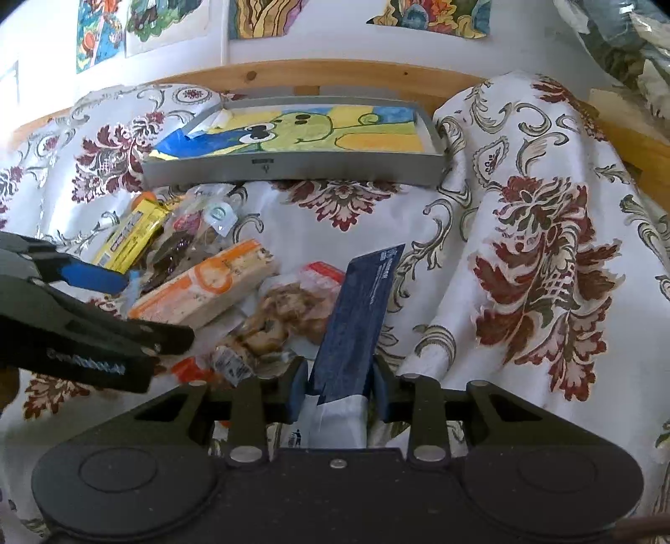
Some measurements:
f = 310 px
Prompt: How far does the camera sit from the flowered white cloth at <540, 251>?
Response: around 19.0 cm

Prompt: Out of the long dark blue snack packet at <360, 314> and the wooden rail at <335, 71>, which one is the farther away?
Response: the wooden rail

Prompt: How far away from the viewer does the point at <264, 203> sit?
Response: around 30.1 cm

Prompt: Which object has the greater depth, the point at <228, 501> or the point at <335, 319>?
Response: the point at <335, 319>

